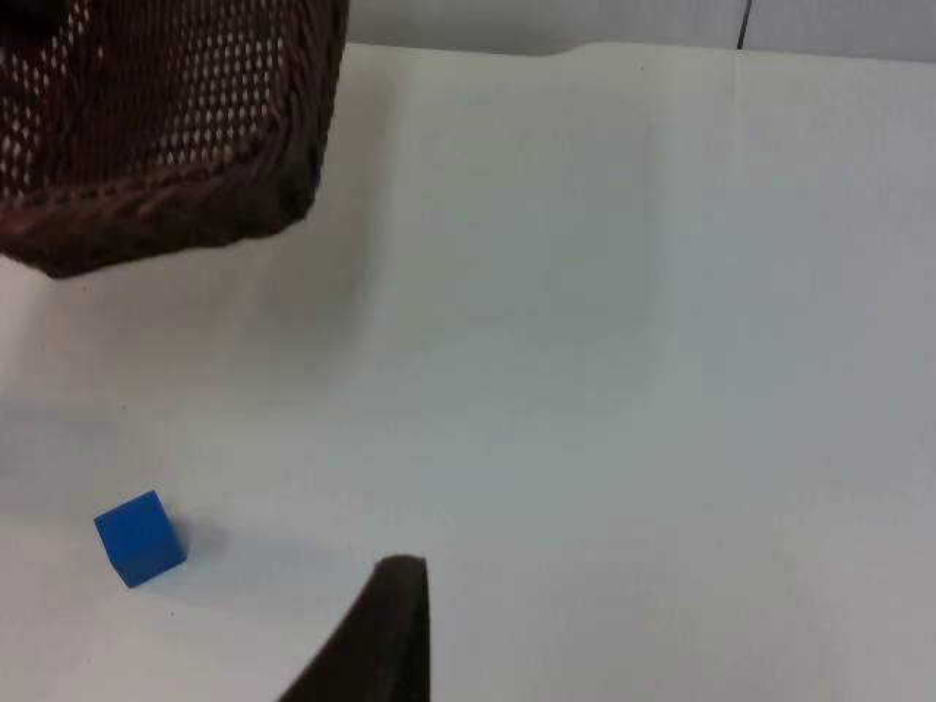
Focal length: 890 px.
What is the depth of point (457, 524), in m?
0.441
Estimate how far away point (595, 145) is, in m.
0.641
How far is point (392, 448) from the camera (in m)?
0.471
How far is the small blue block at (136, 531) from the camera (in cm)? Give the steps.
Physical size ≈ 3.9 cm
Opposite edges: (122, 504), (160, 575)
Apparent size = √((160 − 122)² + (575 − 504)²) = 81 px
Depth = focal length × physical size ÷ apparent size = 890 × 3.9 ÷ 81 = 42.9 cm
